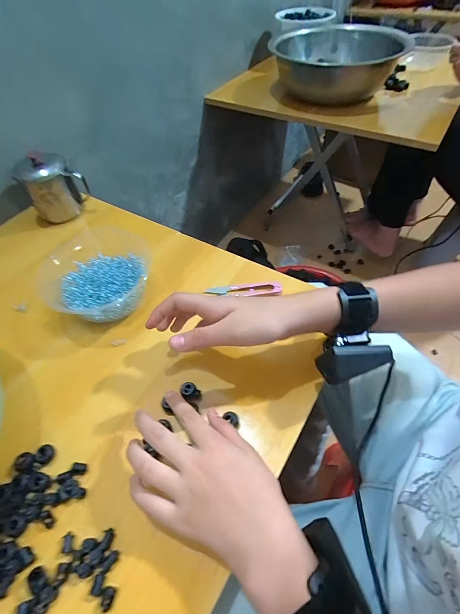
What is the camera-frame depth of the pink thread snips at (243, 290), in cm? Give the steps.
Edge pixels: (204, 292), (282, 288)
True span parallel to the image plane ≈ 10.5 cm
Span in the image = √((282 - 204)² + (292 - 288)²) = 78 px
Focal length ≈ 310 px
Depth = focal length × true span / span in the image = 310 × 10.5 / 78 = 41.7 cm
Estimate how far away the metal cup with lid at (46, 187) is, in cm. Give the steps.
Edge pixels: (30, 152), (76, 218)
True span parallel to the image plane ≈ 13.1 cm
Span in the image = √((76 - 30)² + (218 - 152)²) = 80 px
Depth = focal length × true span / span in the image = 310 × 13.1 / 80 = 50.8 cm
